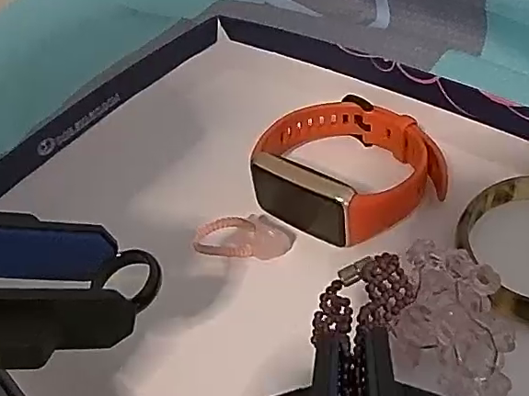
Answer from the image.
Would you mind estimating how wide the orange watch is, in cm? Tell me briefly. 6.6 cm
